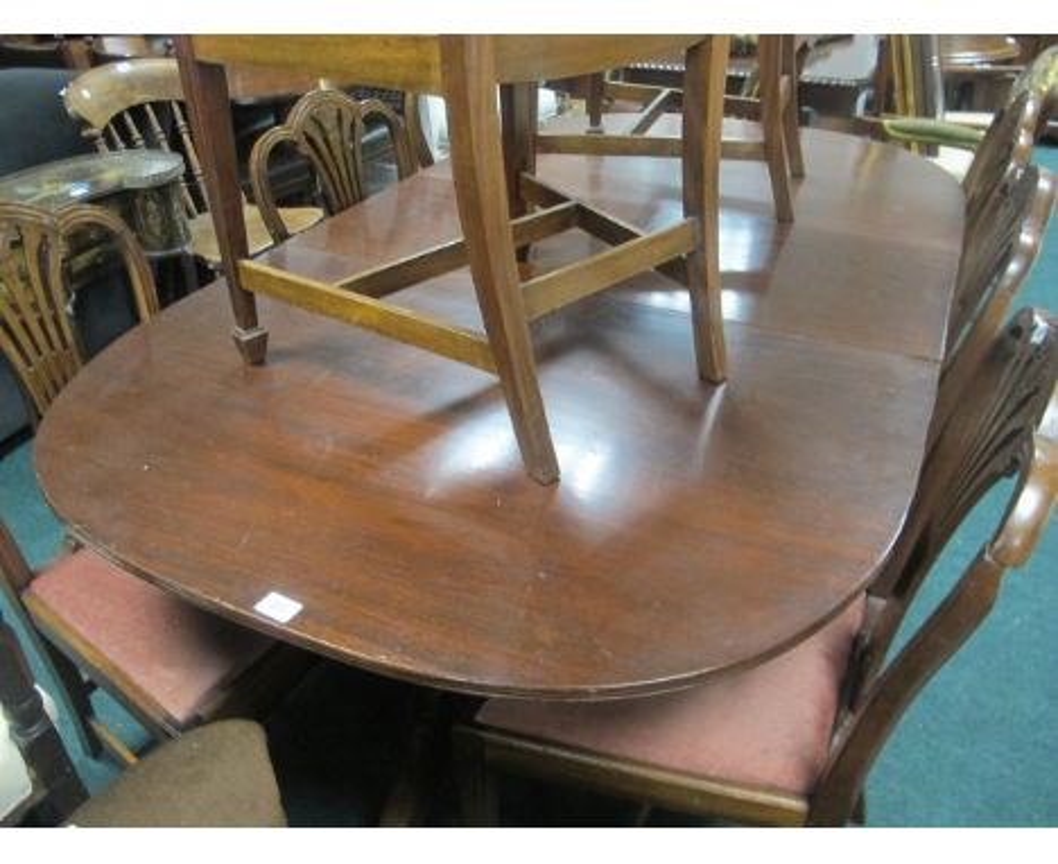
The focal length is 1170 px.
Question: What width must the gripper clear to close on the chair leg near [491, 240]? [m]
Answer: ~0.04 m

Question: What would the chair leg near [491, 240] measure tip to tip? [m]
Answer: ~0.44 m

Question: how far the chair leg near [491, 240] from the mahogany dining table near [640, 442]
[m]
Answer: ~0.32 m

Question: How much distance separates the camera from the chair leg near [491, 240]? [m]
Answer: ~1.16 m

